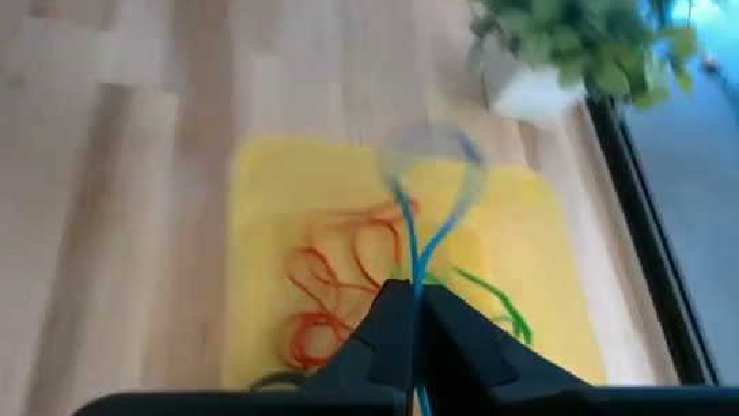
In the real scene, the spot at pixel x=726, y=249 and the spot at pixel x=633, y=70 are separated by 2043mm, point to point.
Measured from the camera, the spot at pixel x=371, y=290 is 263mm away.
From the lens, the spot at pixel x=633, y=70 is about 274mm away.
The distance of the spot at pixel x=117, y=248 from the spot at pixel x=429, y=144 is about 217mm.
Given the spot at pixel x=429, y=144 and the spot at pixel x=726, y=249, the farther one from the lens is the spot at pixel x=726, y=249.
